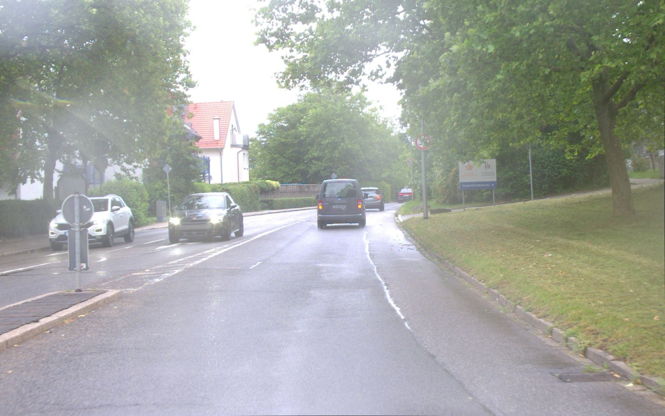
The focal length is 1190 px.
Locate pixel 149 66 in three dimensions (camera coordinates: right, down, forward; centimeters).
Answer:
(-579, -436, 3801)

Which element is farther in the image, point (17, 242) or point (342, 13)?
point (17, 242)

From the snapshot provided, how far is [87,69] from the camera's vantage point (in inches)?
1509

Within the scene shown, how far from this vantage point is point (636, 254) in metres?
19.2

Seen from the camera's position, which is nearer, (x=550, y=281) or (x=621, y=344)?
(x=621, y=344)

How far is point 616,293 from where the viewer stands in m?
14.0

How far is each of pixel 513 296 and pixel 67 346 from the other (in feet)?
21.6

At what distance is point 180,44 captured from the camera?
41.7 m

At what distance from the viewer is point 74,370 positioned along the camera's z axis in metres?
9.64

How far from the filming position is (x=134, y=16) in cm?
3618

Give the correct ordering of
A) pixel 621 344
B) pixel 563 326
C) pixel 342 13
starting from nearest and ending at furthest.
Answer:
pixel 621 344 < pixel 563 326 < pixel 342 13

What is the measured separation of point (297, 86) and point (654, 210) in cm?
1034

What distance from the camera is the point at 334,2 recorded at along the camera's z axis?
30229 mm

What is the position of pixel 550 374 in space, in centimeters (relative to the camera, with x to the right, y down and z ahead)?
(181, 140, 976)

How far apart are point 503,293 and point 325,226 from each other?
27232mm

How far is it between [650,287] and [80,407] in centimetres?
852

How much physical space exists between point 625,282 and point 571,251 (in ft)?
19.9

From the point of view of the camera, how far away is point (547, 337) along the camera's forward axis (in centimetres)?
1217

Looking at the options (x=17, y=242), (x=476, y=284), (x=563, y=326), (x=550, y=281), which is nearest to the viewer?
(x=563, y=326)

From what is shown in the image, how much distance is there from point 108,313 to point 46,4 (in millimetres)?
23050

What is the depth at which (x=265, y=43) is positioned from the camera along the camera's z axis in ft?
95.7

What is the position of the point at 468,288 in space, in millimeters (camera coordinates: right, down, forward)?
(2077, 1267, 17794)

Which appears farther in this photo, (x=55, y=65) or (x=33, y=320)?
(x=55, y=65)
